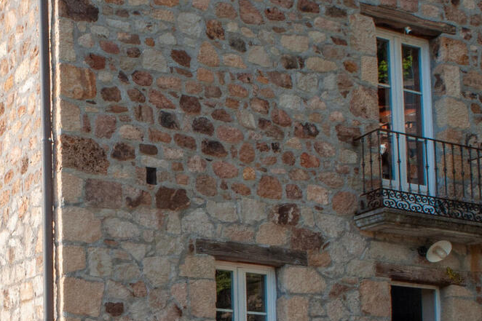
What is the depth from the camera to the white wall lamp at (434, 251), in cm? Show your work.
Edges: (420, 254), (451, 242)
Physical size across the view ~ 30.9 cm
Apparent size = sqrt((451 - 420)**2 + (254 - 242)**2) = 33 px
Focal length ~ 1040 px
Depth = focal length * physical size / apparent size = 1040 * 30.9 / 33 = 973.8 cm
